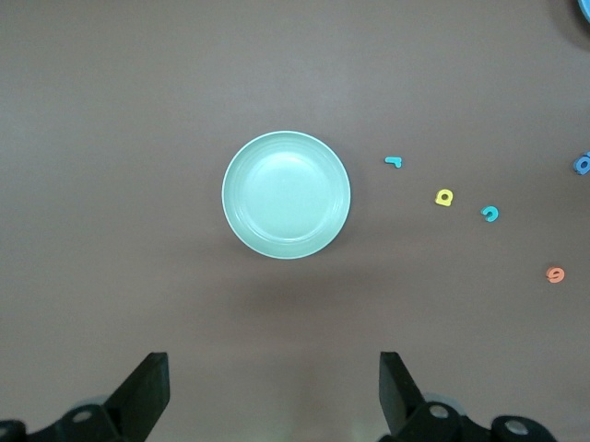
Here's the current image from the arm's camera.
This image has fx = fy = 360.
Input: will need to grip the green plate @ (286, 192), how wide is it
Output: 19.5 cm
